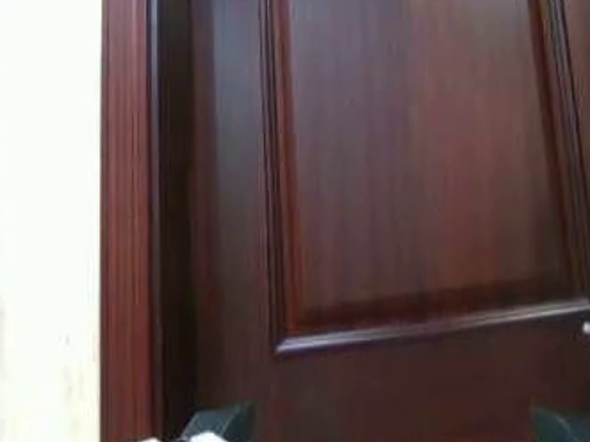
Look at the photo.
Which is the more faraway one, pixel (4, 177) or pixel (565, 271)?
Pixel (4, 177) is farther.
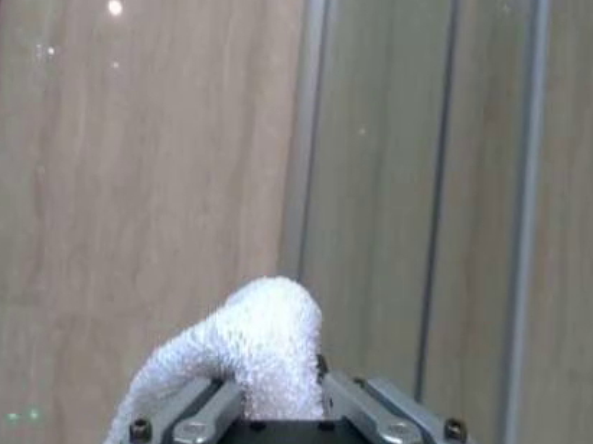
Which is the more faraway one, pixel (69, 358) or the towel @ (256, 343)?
Pixel (69, 358) is farther.
